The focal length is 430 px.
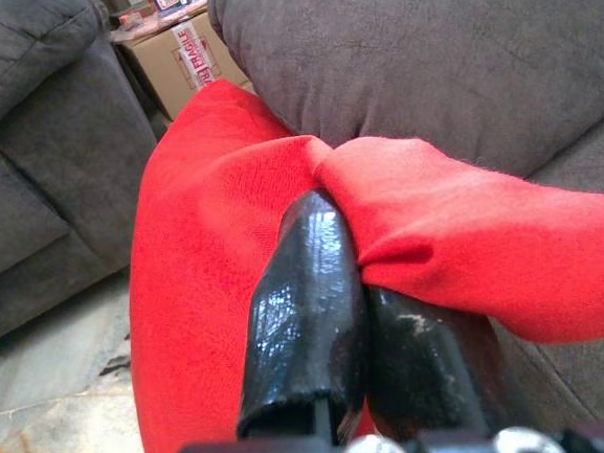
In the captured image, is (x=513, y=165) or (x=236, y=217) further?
(x=513, y=165)

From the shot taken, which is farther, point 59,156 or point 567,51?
point 59,156

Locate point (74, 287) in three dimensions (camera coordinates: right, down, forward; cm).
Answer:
(-46.7, 12.4, 87.5)

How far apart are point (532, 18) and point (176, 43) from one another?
0.840 meters

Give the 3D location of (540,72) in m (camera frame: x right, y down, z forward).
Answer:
(0.120, -0.078, 0.213)

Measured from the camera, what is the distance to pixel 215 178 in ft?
0.440

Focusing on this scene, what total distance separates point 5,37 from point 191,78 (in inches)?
15.24

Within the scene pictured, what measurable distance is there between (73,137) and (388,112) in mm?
684

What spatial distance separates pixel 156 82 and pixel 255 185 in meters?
0.902

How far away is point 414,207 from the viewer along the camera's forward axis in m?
0.063

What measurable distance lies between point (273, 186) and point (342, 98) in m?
0.107

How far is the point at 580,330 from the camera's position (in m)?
0.056

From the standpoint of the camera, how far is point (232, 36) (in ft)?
0.863

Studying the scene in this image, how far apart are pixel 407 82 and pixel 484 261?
6.70 inches

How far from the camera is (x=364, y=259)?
0.205ft

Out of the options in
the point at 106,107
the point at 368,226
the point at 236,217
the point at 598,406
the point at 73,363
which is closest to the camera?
the point at 368,226

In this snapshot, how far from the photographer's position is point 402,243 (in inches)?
2.29

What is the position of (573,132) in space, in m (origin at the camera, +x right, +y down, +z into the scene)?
(0.146, -0.051, 0.228)

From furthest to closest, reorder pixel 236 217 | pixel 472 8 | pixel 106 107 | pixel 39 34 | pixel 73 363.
pixel 73 363
pixel 106 107
pixel 39 34
pixel 472 8
pixel 236 217

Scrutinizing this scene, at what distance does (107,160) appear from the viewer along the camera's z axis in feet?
2.523

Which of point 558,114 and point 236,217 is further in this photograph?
point 558,114

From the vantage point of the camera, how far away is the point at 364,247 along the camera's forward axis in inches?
2.52

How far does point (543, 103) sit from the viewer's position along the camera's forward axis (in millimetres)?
217
